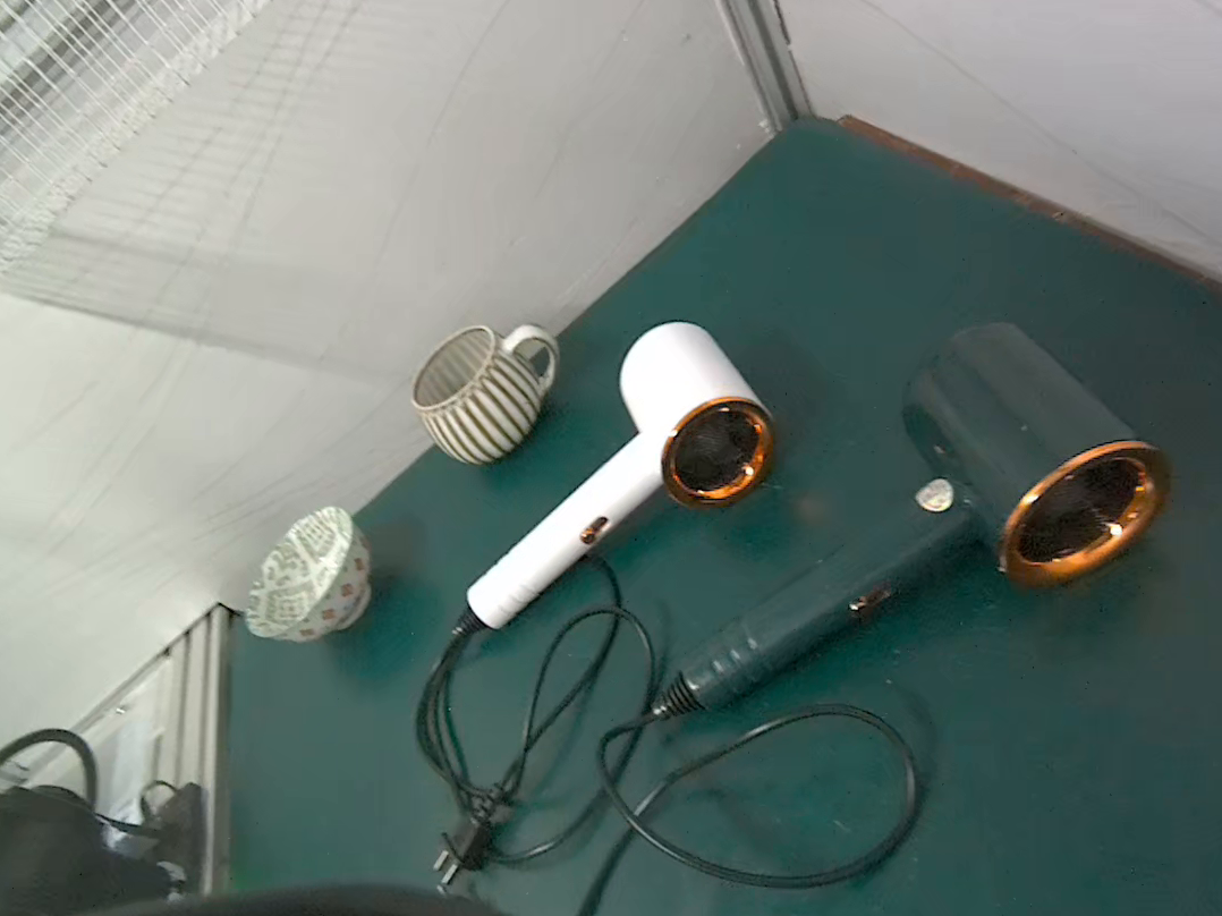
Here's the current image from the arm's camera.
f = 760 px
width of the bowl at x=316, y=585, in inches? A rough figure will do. About 5 in across.
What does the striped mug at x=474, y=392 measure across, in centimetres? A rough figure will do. Just about 11 cm.
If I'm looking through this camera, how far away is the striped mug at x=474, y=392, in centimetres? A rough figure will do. Roughly 62 cm.
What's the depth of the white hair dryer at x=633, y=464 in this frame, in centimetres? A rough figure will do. Estimated at 51 cm.
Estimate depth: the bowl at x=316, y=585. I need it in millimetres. That's 637 mm.
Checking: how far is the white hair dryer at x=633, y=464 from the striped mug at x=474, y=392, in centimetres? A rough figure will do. The distance is about 19 cm.
